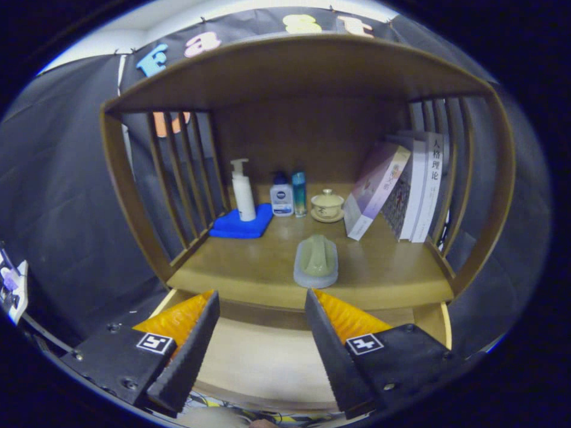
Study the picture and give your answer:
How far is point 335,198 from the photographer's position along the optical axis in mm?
467

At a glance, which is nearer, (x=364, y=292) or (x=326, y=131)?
(x=364, y=292)

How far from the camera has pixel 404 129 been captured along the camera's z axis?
1.246 feet

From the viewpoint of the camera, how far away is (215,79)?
21.7 cm

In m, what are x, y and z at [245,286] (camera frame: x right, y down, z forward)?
(-0.065, 0.140, 0.299)

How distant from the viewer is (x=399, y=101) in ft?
1.132

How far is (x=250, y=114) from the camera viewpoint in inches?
17.42

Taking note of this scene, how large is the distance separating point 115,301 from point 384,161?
1.498 metres

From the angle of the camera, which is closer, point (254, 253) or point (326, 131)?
point (254, 253)

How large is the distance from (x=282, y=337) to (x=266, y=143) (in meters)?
0.521

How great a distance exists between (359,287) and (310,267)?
93 mm

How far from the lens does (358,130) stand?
1.384 ft

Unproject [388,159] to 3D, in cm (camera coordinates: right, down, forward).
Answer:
(20.3, -12.1, 32.6)

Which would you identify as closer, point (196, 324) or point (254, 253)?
point (196, 324)

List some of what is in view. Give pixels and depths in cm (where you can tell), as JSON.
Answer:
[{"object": "lidded cup", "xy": [326, 205], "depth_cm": 45.2}, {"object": "grey oval tray", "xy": [316, 280], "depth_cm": 28.0}, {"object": "pulled-out drawer", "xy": [259, 365]}, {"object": "blue cloth", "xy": [240, 228], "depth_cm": 45.2}, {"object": "white pump bottle", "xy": [241, 191], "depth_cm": 48.0}]

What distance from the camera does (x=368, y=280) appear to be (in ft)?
0.942

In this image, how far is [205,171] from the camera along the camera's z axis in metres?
0.452

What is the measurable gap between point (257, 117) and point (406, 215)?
0.446 metres
